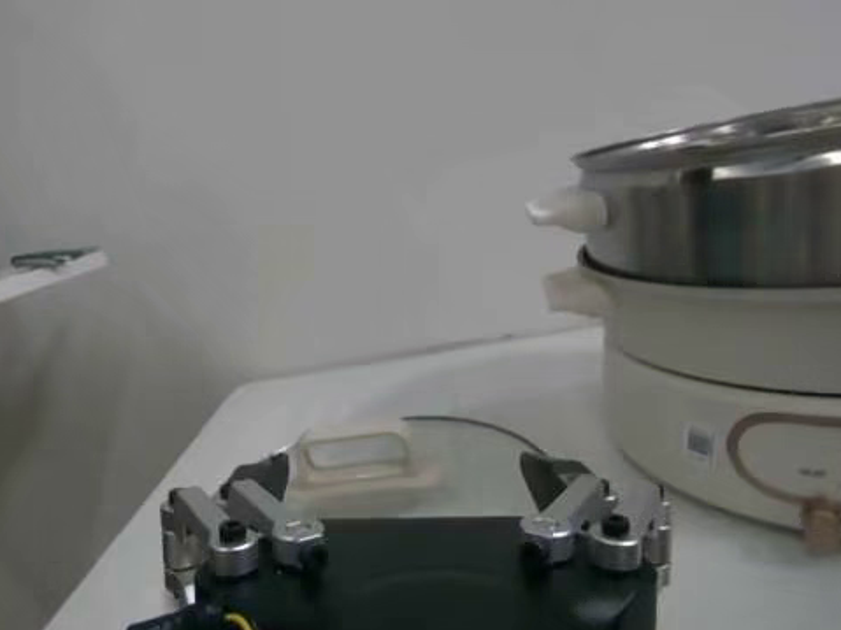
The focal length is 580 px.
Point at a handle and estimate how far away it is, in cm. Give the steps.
Position in the image: (571, 209)
Endpoints: (527, 209), (606, 209)
Span in pixels = 606 - 527 = 79 px
Physical span: about 4.9 cm
Depth = focal length * physical span / span in pixels = 580 * 4.9 / 79 = 36.0 cm
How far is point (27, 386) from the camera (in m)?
0.804
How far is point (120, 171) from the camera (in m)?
0.711
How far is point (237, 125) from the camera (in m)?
0.684
